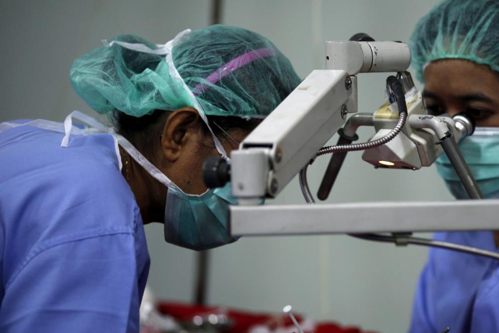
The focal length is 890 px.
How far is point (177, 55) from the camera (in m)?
1.154
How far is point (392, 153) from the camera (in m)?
1.112
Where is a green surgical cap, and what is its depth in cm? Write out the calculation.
Location: (198, 68)
Edges: (71, 76), (294, 72)
Span in pixels = √((294 − 71)² + (76 − 72)²) = 223 px
Physical span ≈ 29.0 cm
Depth = focal length × physical span ÷ span in pixels = 890 × 29.0 ÷ 223 = 115.7 cm
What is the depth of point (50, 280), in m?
0.962
